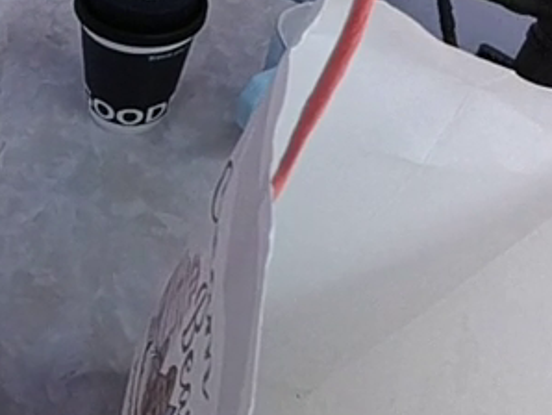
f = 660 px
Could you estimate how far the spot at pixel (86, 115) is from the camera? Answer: It's 0.488 m away.
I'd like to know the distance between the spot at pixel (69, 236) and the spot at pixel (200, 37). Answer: Around 0.240 m.
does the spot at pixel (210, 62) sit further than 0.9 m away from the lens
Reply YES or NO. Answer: NO
